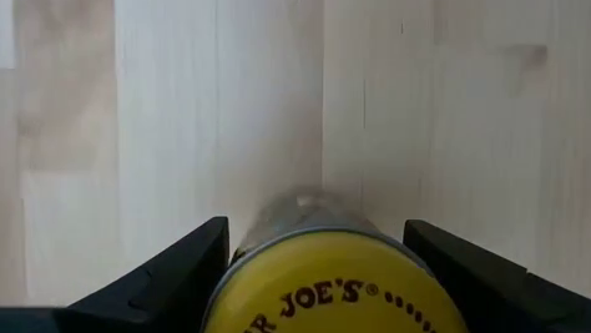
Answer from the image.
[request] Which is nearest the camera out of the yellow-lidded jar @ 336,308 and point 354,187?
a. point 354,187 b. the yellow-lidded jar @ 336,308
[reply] b.
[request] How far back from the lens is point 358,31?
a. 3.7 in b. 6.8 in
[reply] b.
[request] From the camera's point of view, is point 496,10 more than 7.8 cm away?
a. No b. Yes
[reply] b.
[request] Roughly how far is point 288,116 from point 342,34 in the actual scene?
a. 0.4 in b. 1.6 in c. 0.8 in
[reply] b.
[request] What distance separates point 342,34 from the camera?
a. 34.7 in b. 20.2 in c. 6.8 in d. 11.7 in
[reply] c.
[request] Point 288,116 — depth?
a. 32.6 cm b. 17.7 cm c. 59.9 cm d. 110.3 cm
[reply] b.
